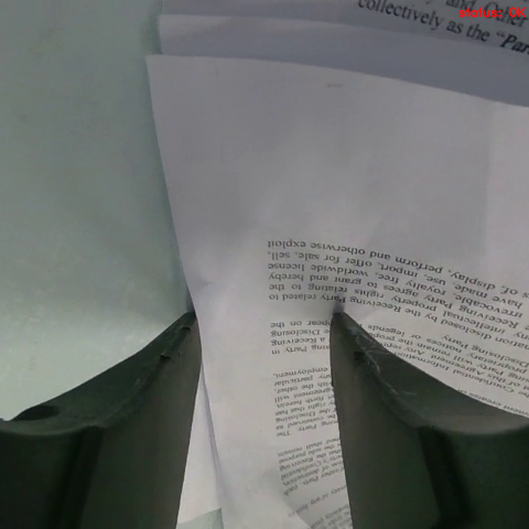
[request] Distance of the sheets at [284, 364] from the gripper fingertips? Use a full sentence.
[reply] The gap from the gripper tips to the sheets at [284, 364] is around 0.9 inches.
